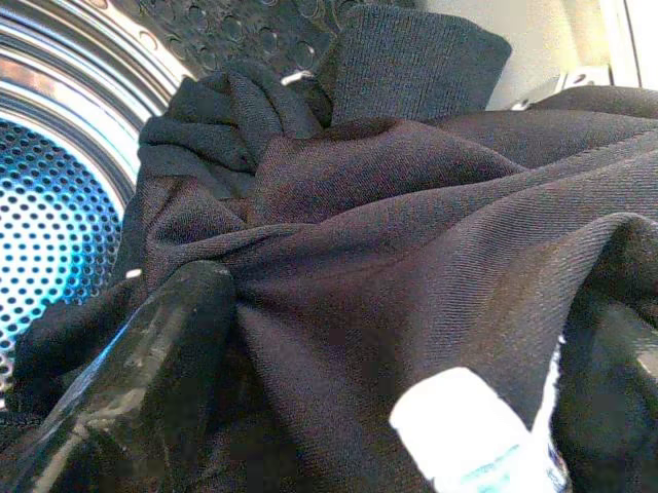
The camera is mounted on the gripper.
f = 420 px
the depth at the surface at x=268, y=334?
Answer: 0.088 m
How far from the camera would you say the surface at x=299, y=32 is?
Answer: 0.356 m
What is the depth value of the surface at x=100, y=116?
Answer: 0.487 m
depth from camera for the surface at x=630, y=210
Answer: 0.075 m
